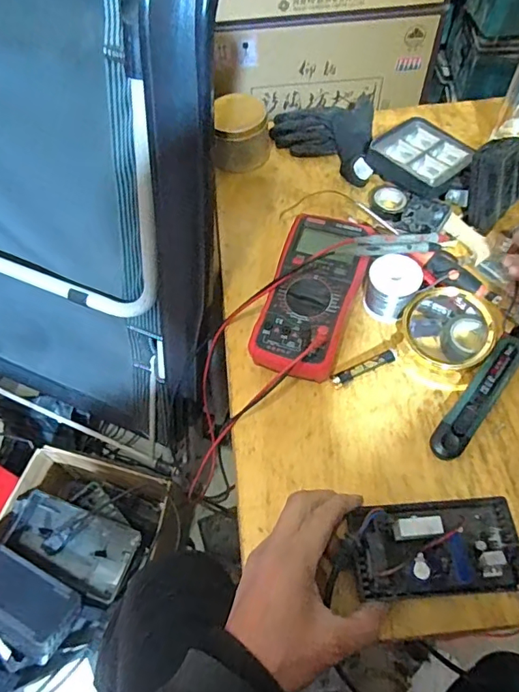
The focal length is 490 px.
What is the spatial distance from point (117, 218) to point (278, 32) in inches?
16.10

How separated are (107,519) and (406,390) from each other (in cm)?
55.1

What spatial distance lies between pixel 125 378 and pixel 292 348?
332 millimetres

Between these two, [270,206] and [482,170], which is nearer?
[482,170]

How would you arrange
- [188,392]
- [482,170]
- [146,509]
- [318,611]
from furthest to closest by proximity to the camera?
1. [146,509]
2. [188,392]
3. [482,170]
4. [318,611]

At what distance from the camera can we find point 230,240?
2.010 feet

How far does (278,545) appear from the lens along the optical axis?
370 mm

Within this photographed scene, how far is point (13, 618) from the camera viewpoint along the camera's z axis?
63.6cm

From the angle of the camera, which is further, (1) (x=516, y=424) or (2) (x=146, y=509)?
(2) (x=146, y=509)

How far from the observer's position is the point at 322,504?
0.395m

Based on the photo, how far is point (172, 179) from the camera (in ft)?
1.436

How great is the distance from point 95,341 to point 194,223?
329 mm

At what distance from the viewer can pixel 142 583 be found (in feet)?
1.676

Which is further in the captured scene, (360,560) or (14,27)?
(14,27)

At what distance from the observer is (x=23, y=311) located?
77.3 centimetres

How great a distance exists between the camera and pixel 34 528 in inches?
30.59

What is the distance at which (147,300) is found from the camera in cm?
56.8

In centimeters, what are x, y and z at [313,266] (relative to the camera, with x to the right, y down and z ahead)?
(5.6, -8.4, 51.5)

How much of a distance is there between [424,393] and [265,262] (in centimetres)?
23.9

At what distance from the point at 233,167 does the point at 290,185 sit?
8.1 centimetres

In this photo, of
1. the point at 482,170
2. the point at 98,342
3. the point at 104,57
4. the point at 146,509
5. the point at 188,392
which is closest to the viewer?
the point at 104,57

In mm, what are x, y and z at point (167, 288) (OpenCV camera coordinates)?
(-101, -63, 541)

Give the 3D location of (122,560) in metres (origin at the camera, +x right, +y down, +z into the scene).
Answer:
(-0.214, 0.334, 0.768)
